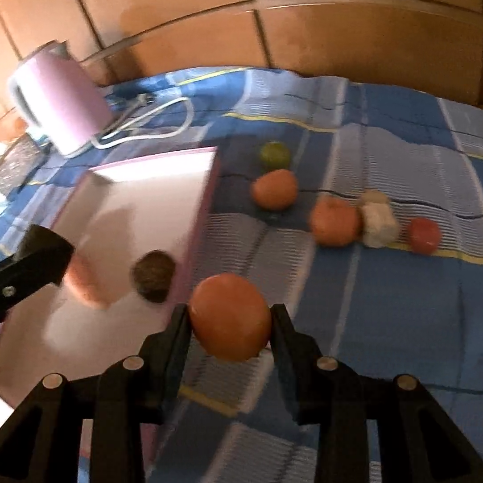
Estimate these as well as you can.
With the least rotation, the arm should get the blue checked cloth near x=458, y=284 off the edge of the image. Should the camera yaw left or right?
left
Suppose the blue checked cloth near x=458, y=284 gets flicked horizontally so it leaves the picture as soon as possible. Does it go right or left?
right
